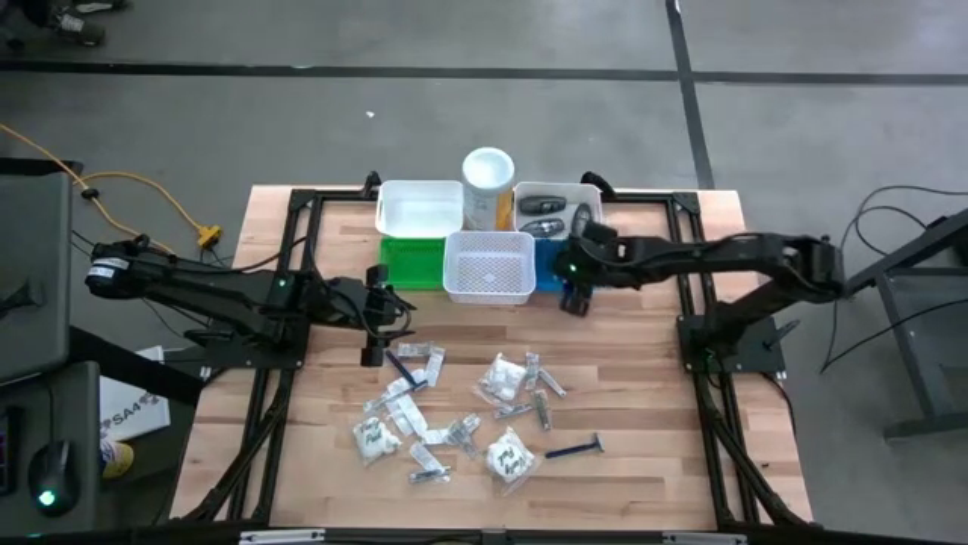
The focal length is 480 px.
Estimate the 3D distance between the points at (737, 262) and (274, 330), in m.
0.81
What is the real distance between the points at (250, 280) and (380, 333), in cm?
22.8
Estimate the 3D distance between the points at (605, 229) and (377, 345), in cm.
48.6
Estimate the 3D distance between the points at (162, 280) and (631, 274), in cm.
71.6
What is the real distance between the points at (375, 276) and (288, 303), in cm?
16.3
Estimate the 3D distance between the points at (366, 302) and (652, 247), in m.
0.48
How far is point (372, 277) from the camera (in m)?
0.87
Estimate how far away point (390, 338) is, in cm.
85.4
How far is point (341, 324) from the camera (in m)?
0.81
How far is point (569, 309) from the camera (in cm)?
92.7
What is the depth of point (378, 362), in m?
0.82
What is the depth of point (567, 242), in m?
0.84
